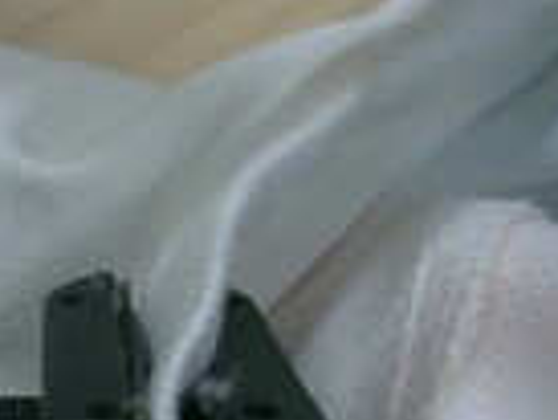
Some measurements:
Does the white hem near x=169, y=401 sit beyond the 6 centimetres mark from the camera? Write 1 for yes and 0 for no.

1

